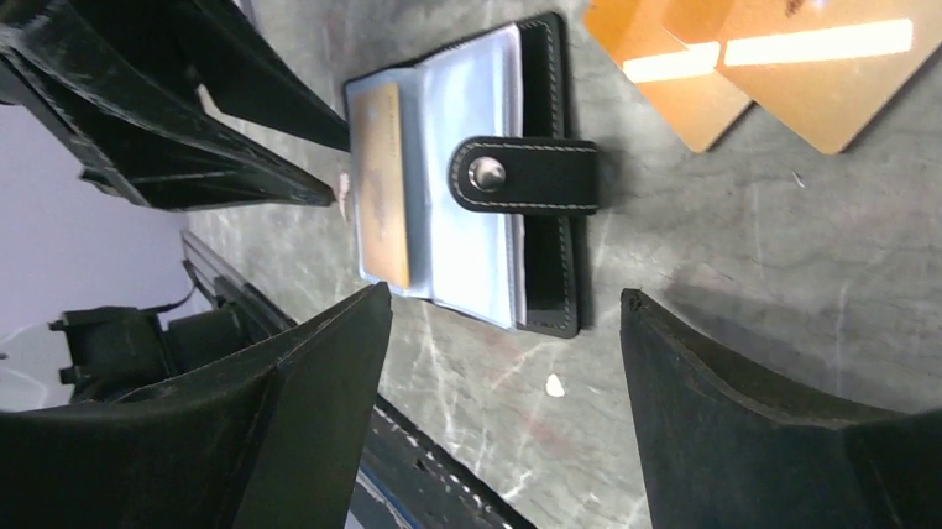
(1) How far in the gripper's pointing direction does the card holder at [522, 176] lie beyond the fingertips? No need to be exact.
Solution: The card holder is 1 inch ahead.
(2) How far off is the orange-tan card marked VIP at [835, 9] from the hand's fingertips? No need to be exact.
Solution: roughly 4 inches
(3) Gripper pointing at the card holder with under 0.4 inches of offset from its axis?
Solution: no
